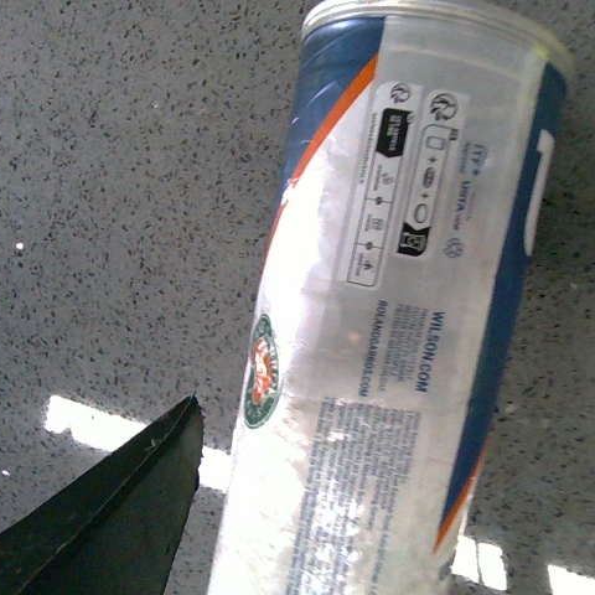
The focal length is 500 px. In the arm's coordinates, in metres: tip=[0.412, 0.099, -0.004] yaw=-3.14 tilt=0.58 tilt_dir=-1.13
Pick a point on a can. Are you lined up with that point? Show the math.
Can: pixel (428, 99)
Going straight down, the gripper lands at: (411, 398)
Offset right in the picture ≈ 0.003 m
Offset up in the picture ≈ 0.068 m
Picture right, in the arm's axes = (cos(yaw), sin(yaw)) = (cos(-3.14), sin(-3.14)) = (-1.000, -0.002)
Picture up, in the arm's axes = (-sin(yaw), cos(yaw)) = (0.002, -1.000)
Move = offset right * picture right + offset up * picture up = 0.003 * (-1.000, -0.002) + 0.068 * (0.002, -1.000) = (-0.003, -0.068) m
New position = tip + move = (0.412, 0.099) + (-0.003, -0.068) = (0.409, 0.031) m
Distance to move = sqrt((-0.003)^2 + (-0.068)^2) = 0.068 m
Lined up (within 0.02 m)? 0.068 >= 0.02, so no
